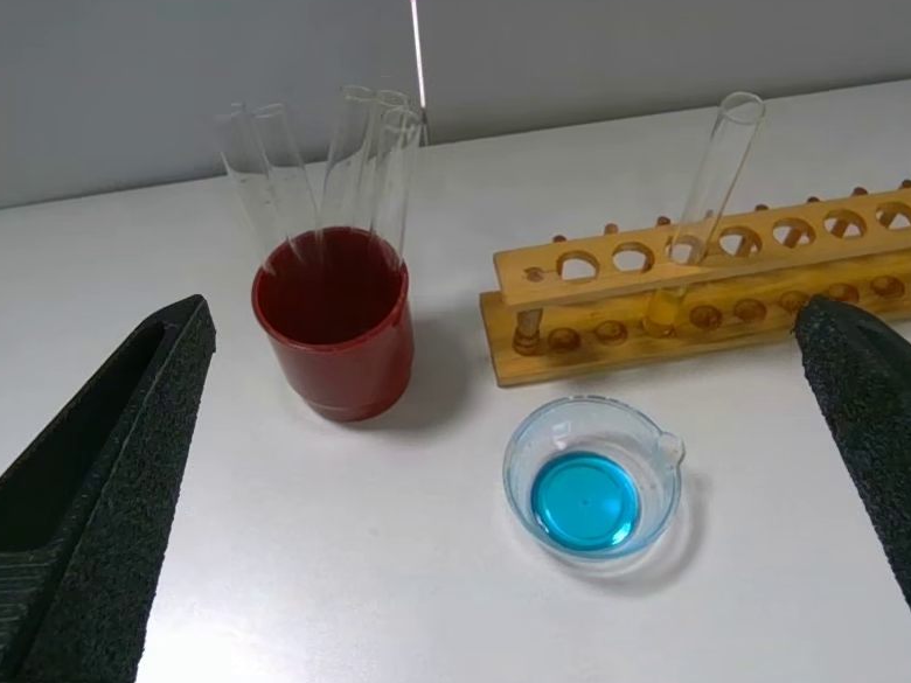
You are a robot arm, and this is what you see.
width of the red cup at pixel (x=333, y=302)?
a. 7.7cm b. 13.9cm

a.

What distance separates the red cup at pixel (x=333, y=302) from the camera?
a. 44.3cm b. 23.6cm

a.

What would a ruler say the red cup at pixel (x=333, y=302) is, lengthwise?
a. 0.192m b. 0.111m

b.

